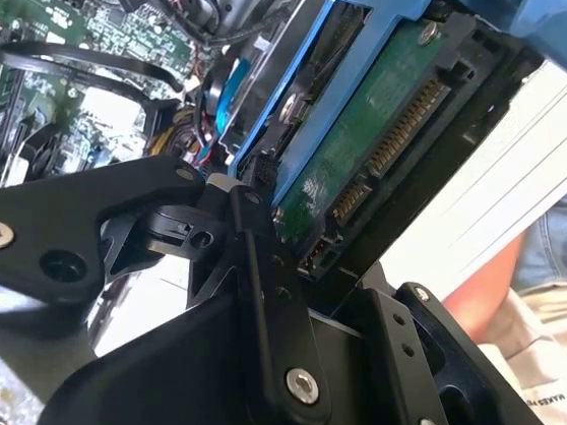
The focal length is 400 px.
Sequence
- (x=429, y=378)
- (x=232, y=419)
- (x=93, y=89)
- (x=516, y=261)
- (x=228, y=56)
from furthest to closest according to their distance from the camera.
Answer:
(x=516, y=261), (x=93, y=89), (x=228, y=56), (x=429, y=378), (x=232, y=419)

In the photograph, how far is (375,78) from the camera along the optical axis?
0.365 feet

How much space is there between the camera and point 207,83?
264 millimetres

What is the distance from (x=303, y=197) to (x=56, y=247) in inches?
2.89

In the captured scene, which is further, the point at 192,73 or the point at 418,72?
the point at 192,73

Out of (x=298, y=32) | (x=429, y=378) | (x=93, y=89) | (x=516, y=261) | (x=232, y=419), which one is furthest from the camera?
(x=516, y=261)

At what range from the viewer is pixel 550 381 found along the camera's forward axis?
55.6 cm

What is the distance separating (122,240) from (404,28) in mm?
90

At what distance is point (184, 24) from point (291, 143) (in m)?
0.100

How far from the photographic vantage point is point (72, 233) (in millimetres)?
70

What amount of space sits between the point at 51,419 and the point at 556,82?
452 millimetres

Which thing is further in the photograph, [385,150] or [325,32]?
[325,32]

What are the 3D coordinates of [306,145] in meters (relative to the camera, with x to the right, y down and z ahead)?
(0.007, -0.022, 0.132)

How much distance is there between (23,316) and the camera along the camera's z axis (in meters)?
0.060

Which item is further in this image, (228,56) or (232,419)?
(228,56)

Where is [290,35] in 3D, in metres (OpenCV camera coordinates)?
(0.003, -0.093, 0.210)

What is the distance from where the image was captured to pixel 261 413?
0.198 ft

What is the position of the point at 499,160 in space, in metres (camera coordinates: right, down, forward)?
(0.221, -0.054, 0.413)

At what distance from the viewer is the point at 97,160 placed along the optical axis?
37.6 centimetres

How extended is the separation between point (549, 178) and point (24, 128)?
0.521m

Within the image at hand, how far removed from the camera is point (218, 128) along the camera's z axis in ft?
0.893

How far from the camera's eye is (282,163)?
14.5 cm

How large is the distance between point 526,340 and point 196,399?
68.4 cm
